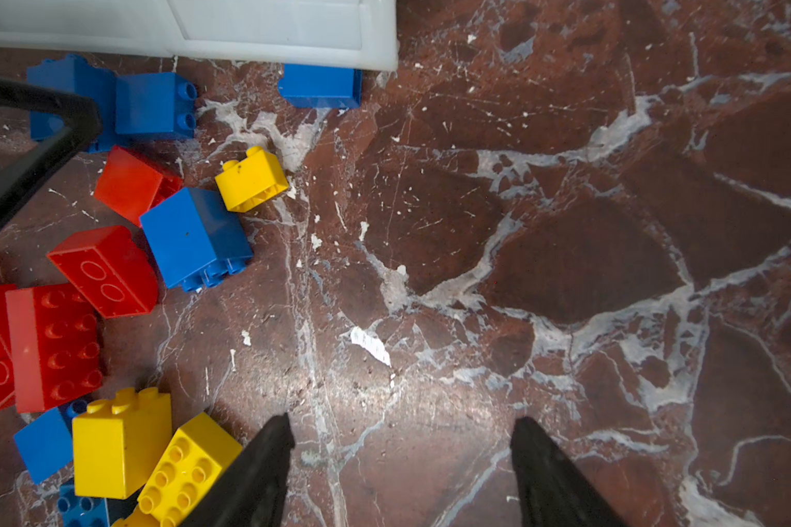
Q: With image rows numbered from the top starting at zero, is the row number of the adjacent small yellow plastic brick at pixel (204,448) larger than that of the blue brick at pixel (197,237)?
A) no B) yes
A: B
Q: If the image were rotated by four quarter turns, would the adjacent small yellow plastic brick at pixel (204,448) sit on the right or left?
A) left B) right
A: A
